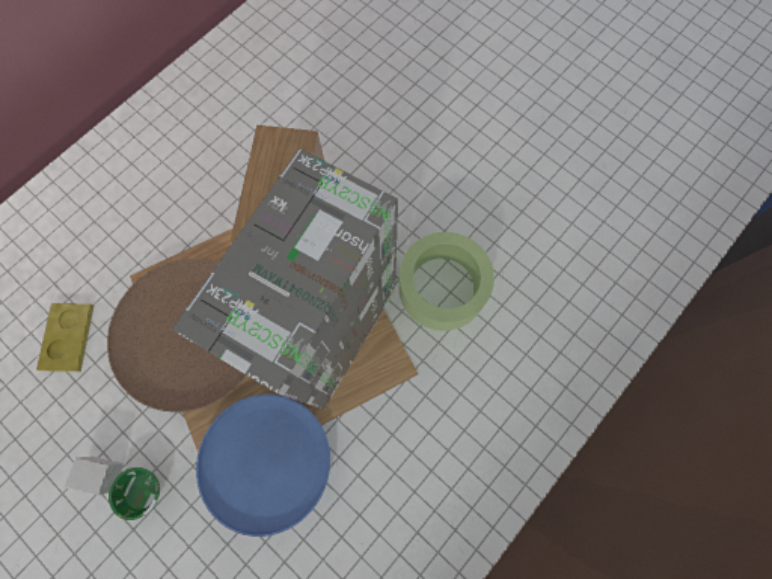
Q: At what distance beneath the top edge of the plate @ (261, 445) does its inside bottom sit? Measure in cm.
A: 1 centimetre
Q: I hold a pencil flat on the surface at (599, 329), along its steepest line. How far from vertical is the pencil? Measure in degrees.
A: 90°
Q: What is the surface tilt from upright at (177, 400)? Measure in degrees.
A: 65°
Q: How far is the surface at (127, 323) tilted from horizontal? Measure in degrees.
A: 23°
